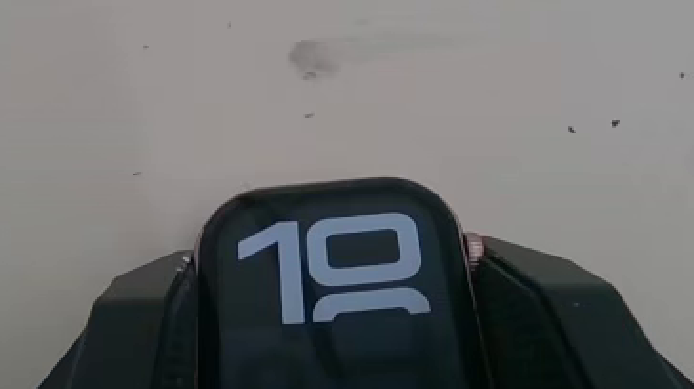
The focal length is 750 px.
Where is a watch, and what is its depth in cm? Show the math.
Position in the image: (342, 367)
Edge pixels: (199, 340), (480, 335)
Apparent size = sqrt((480 - 199)**2 + (340 - 335)**2) = 281 px
True size ~ 3.3 cm
Depth = focal length * true size / apparent size = 750 * 3.3 / 281 = 8.8 cm
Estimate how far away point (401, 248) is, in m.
0.09
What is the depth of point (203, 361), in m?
0.09
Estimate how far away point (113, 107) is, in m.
0.12
